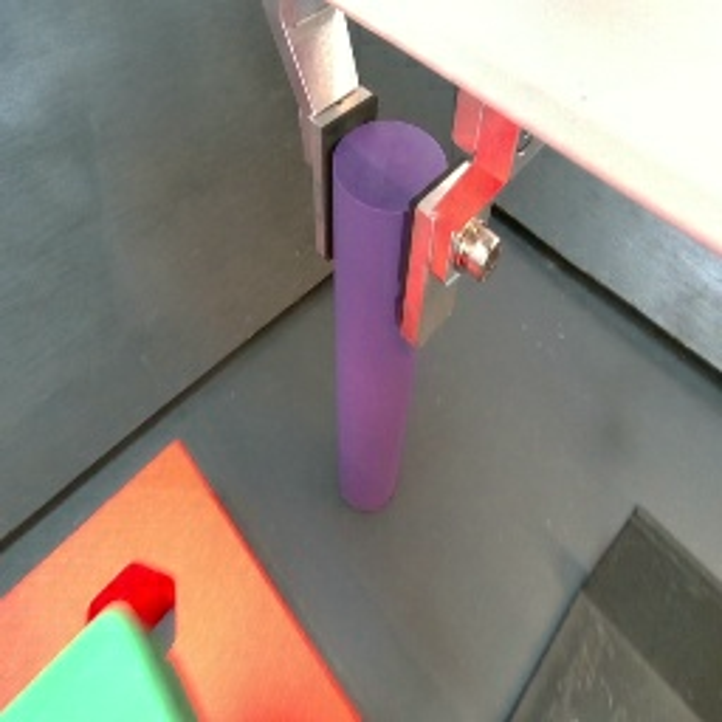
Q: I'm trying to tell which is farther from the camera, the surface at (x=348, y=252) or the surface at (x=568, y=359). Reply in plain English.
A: The surface at (x=568, y=359) lies farther out.
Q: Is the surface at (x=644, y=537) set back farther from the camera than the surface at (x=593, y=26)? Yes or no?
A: yes
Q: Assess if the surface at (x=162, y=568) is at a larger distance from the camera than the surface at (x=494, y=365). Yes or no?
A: no
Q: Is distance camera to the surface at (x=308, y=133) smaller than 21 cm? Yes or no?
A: yes
